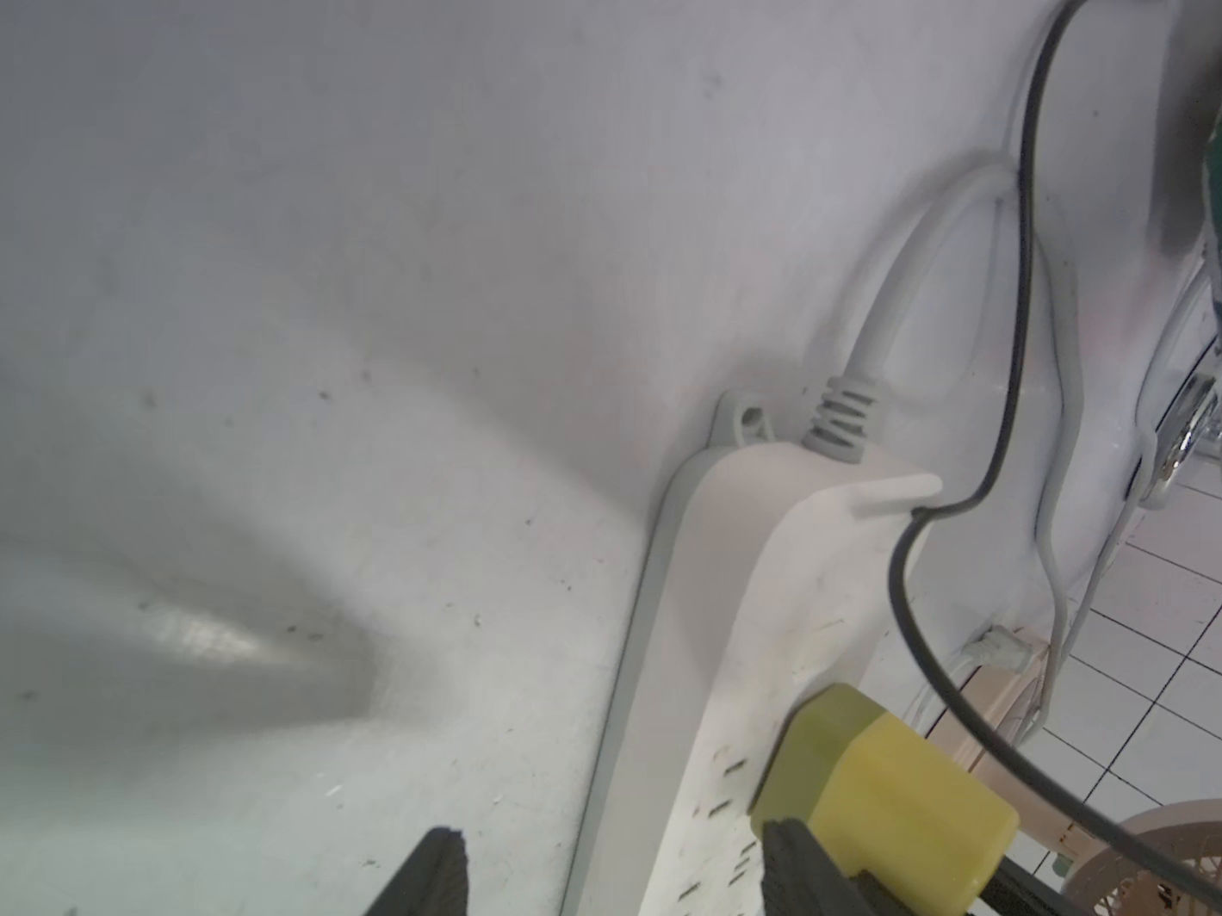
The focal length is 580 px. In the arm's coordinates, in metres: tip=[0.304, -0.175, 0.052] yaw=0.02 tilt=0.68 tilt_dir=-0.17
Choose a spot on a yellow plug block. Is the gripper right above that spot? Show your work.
Yellow plug block: pixel (893, 806)
Going straight down, the gripper lands at: (480, 705)
Error right in the picture: about 0.073 m
Error up in the picture: about -0.033 m
Picture right, in the arm's axes = (cos(yaw), sin(yaw)) = (cos(0.02), sin(0.02)) = (1.000, 0.020)
Picture up, in the arm's axes = (-sin(yaw), cos(yaw)) = (-0.020, 1.000)
Move = error right * picture right + error up * picture up = 0.073 * (1.000, 0.020) + (-0.033) * (-0.020, 1.000) = (0.074, -0.032) m
New position = tip + move = (0.304, -0.175) + (0.074, -0.032) = (0.378, -0.207) m
Length of the move = sqrt(0.074^2 + (-0.032)^2) = 0.081 m
Lined up (within 0.02 m)? 0.081 >= 0.02, so no
